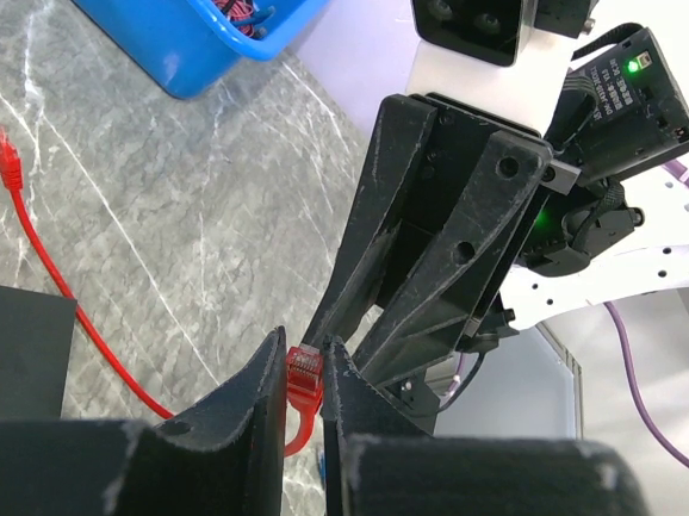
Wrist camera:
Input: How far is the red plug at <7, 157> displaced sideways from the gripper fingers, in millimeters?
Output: From here, 241 millimeters to the left.
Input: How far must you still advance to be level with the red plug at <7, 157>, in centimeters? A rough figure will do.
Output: The red plug at <7, 157>: 22 centimeters.
